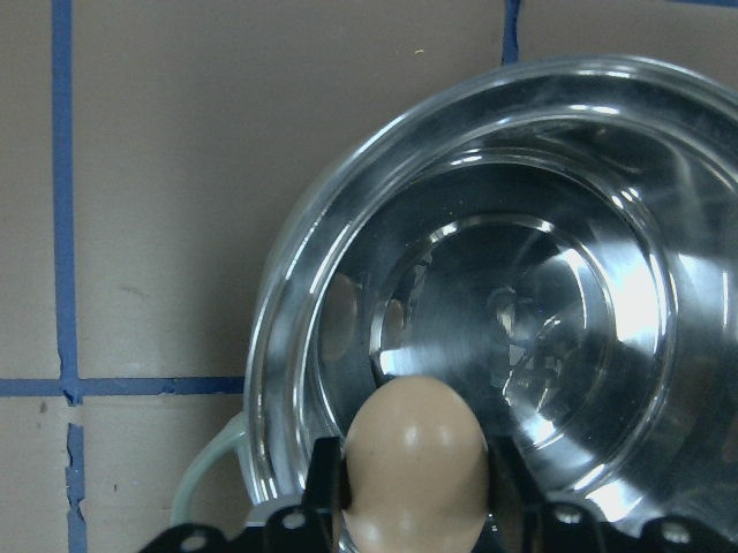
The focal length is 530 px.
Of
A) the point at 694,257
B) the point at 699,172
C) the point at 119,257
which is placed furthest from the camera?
the point at 119,257

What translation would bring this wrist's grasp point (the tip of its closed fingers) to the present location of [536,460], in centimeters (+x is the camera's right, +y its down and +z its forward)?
(7.7, 4.2, 13.1)

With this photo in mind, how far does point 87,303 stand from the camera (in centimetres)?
29.3

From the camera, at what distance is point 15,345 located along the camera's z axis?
11.46 inches

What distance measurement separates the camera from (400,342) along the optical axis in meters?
0.279

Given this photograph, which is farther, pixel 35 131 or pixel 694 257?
pixel 35 131

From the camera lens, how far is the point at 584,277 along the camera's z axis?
284 millimetres

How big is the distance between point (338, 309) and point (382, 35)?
156mm

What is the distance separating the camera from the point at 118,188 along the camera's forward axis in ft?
0.947

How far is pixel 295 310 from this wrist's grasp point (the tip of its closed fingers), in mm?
62

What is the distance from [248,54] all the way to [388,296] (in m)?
0.151

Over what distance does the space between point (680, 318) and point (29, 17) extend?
1.194 ft

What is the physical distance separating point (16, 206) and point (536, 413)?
30.0 centimetres

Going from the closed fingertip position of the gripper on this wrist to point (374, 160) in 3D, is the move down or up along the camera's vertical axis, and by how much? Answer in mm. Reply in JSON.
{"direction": "up", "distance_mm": 95}

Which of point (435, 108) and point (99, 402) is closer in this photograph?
point (435, 108)

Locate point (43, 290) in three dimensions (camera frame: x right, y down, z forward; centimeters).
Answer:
(-17.8, 0.7, 29.0)

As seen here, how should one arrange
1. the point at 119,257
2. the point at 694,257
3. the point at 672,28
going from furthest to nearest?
the point at 672,28, the point at 119,257, the point at 694,257

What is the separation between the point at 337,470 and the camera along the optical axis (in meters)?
0.137

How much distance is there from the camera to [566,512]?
0.111 m

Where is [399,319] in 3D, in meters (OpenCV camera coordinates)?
(0.014, 0.021, 0.278)

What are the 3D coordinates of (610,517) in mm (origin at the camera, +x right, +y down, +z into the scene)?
(119, 119, 266)

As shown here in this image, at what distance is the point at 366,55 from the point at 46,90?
0.170 m

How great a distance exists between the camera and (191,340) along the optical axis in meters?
0.303

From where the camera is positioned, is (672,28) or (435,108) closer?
(435,108)

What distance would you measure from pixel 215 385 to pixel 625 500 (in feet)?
0.741

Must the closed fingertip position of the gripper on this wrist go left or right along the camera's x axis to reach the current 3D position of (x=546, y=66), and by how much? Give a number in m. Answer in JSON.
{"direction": "right", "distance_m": 0.044}

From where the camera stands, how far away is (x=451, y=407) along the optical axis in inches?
6.15
